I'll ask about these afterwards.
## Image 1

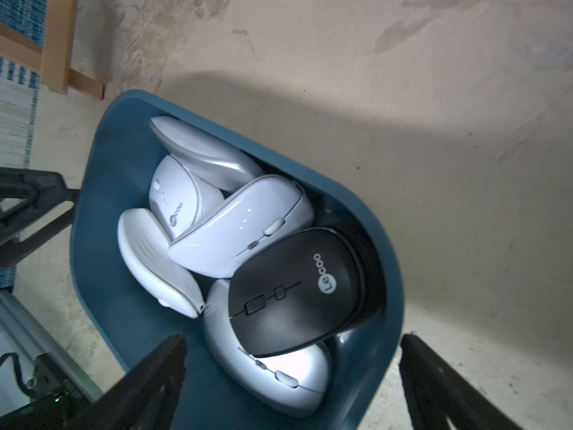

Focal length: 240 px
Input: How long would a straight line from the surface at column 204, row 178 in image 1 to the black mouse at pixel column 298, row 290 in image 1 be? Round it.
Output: around 4 inches
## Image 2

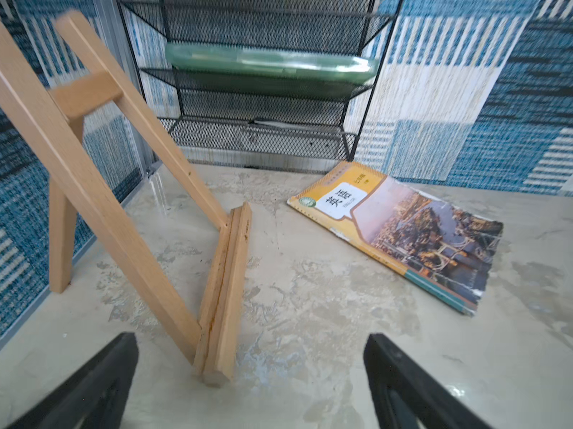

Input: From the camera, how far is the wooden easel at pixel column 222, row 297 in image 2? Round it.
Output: around 8 inches
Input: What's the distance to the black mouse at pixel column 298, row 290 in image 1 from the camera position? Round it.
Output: around 5 inches
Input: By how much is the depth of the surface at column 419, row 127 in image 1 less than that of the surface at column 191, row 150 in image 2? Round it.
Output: 14 inches
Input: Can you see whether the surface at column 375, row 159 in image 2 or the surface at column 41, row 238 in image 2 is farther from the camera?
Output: the surface at column 375, row 159 in image 2
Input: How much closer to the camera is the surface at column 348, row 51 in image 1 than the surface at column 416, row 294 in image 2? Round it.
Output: 6 inches
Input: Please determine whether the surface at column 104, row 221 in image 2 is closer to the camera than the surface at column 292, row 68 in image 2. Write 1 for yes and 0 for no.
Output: 1
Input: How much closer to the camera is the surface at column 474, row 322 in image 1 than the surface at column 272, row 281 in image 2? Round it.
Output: 7 inches
